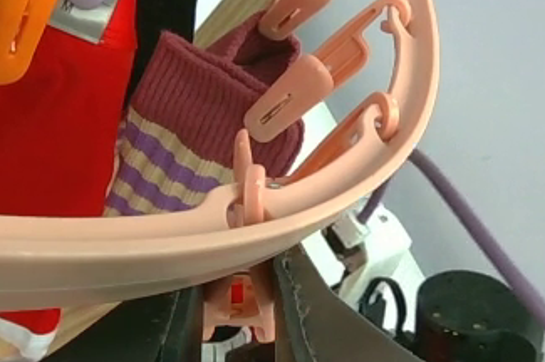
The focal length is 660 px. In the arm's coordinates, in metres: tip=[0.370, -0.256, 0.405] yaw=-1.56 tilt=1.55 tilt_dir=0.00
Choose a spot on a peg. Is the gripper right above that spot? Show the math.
Peg: at (237, 307)
Going straight down, the gripper lands at: (237, 254)
Error right in the image: about -0.002 m
Error up in the image: about -0.016 m
Image right, in the arm's axes = (cos(yaw), sin(yaw)) = (cos(-1.56), sin(-1.56)) = (0.011, -1.000)
Image up, in the arm's axes = (-sin(yaw), cos(yaw)) = (1.000, 0.011)
Move = error right * image right + error up * image up = -0.002 * (0.011, -1.000) + (-0.016) * (1.000, 0.011) = (-0.016, 0.002) m
New position = tip + move = (0.370, -0.256) + (-0.016, 0.002) = (0.354, -0.254) m
Distance to move = sqrt((-0.016)^2 + 0.002^2) = 0.016 m
Lined up (within 0.02 m)? 0.016 < 0.02, so yes
